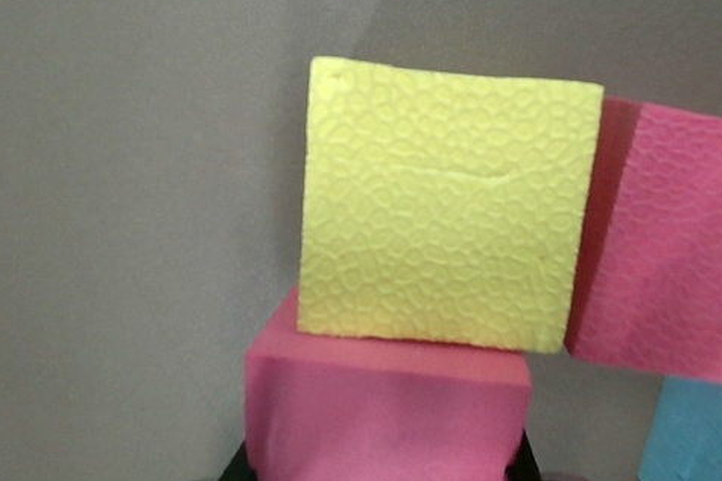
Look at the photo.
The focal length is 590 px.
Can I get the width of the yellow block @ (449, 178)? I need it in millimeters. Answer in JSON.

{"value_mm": 57}

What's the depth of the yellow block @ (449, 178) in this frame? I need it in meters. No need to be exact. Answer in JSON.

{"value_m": 0.12}

